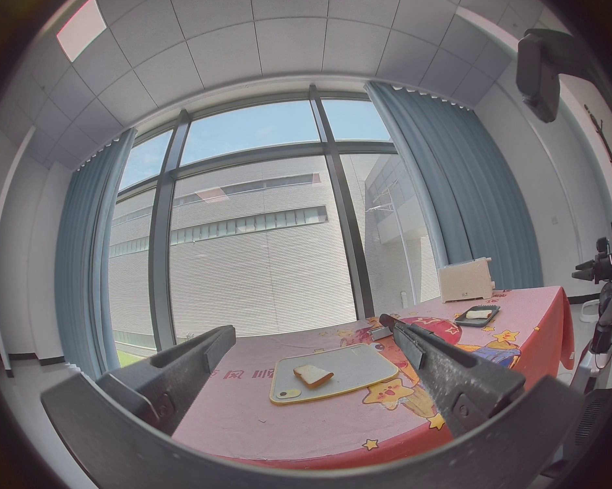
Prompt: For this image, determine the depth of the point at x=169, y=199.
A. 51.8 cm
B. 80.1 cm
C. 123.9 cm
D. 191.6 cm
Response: C

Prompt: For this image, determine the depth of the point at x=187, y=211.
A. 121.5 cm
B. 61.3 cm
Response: A

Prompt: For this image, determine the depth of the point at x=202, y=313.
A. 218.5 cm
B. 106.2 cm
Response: B

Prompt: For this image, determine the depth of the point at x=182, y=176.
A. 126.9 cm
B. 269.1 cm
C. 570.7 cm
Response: A

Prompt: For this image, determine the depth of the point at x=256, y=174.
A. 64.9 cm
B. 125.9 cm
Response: B

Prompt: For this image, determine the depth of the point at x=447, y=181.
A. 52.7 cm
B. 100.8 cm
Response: B

